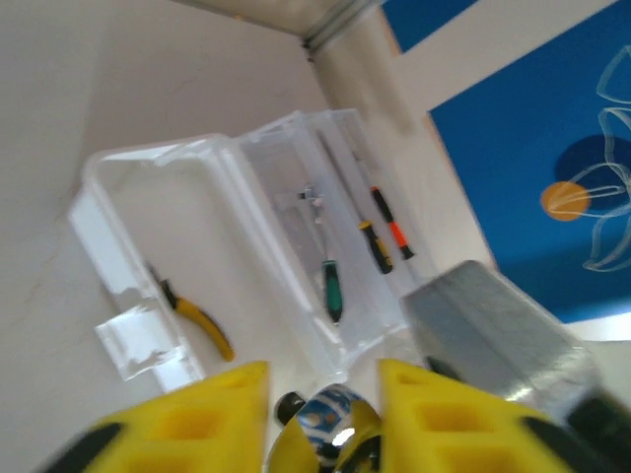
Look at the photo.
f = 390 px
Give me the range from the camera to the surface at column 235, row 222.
41.8 centimeters

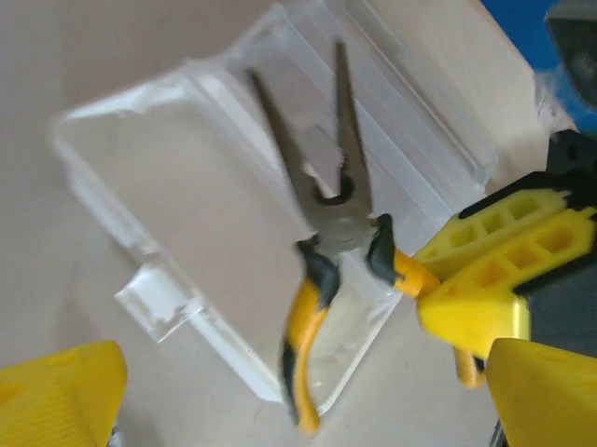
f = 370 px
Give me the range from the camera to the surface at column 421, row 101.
35.3 centimeters

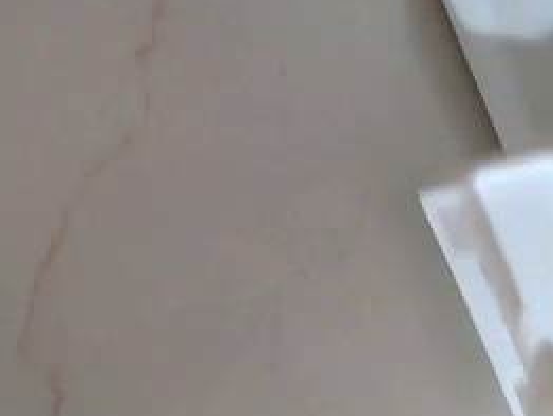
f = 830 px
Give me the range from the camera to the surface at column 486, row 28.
14.1 centimeters

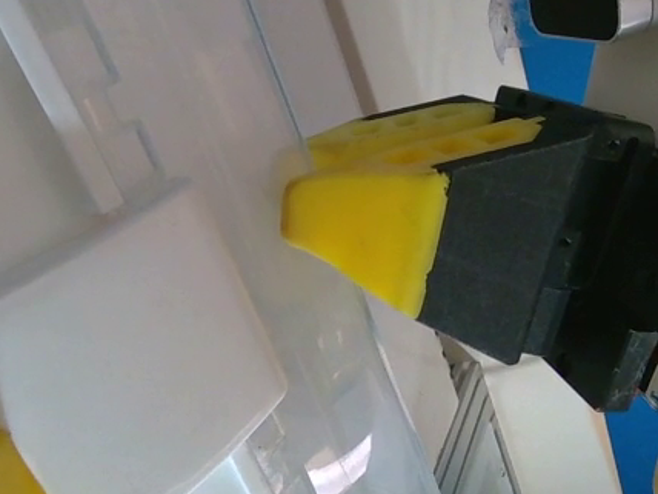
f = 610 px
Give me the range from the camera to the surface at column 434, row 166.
14.2 centimeters

